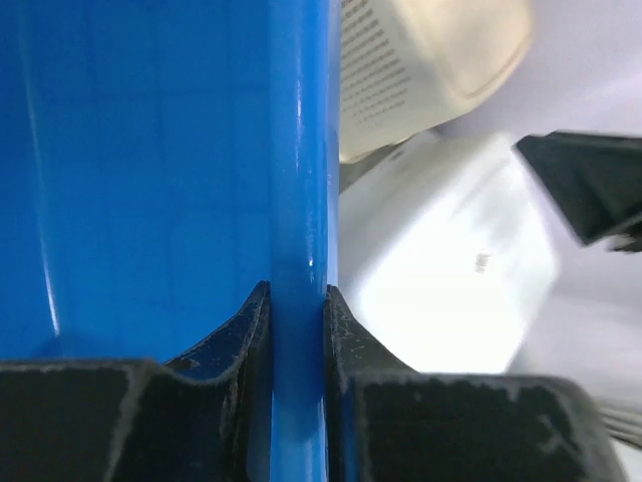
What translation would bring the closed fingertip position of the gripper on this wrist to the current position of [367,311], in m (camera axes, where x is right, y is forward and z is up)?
(0.044, 0.225, -0.046)

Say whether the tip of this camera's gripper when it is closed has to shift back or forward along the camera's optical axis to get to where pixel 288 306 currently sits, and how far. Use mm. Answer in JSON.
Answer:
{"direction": "back", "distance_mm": 33}

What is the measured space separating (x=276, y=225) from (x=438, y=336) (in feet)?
1.197

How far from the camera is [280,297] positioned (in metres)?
0.119

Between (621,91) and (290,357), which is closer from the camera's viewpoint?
(290,357)

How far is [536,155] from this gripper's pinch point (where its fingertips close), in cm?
19.2

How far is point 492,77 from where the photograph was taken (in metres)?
0.420

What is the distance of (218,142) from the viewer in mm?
171

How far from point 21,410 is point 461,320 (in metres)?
0.472

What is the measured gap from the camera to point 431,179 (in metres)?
0.501

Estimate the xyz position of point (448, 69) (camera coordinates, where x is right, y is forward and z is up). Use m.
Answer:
(0.134, 0.404, 0.180)

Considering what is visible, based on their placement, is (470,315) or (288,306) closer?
(288,306)

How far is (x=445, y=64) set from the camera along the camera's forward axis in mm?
402

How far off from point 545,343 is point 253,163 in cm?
82.6

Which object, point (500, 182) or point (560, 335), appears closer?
point (500, 182)

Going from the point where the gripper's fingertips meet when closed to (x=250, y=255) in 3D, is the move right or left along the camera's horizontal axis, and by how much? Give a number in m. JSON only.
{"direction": "left", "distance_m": 0.033}

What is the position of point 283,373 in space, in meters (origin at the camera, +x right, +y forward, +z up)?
(-0.011, 0.120, -0.039)

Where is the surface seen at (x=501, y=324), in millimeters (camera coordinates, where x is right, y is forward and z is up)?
(236, 508, -106)

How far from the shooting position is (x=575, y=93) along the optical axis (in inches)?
21.43

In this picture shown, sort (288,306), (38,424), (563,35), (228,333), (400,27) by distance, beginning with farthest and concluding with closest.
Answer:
1. (563,35)
2. (400,27)
3. (288,306)
4. (228,333)
5. (38,424)

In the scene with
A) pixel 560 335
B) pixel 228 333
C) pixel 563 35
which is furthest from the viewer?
pixel 560 335

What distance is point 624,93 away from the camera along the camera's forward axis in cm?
50.9

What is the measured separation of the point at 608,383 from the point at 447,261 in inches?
21.75

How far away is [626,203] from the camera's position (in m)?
0.224

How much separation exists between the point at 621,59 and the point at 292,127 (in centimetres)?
58.5

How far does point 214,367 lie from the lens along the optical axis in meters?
0.073

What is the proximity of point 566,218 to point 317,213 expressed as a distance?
207 millimetres
